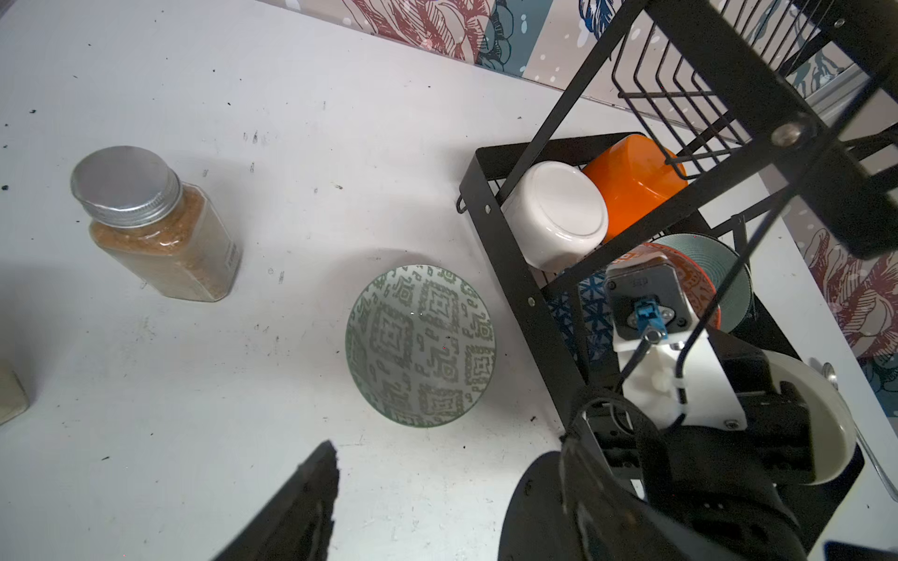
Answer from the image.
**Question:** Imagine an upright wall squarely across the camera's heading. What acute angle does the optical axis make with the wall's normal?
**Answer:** 61°

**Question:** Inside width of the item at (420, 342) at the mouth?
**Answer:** 0.109 m

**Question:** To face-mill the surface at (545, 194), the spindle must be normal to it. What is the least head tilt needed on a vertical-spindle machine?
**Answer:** 1°

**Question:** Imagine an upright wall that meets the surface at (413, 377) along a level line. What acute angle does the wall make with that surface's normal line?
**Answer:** 15°

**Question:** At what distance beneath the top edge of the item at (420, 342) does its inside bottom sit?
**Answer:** 0.045 m

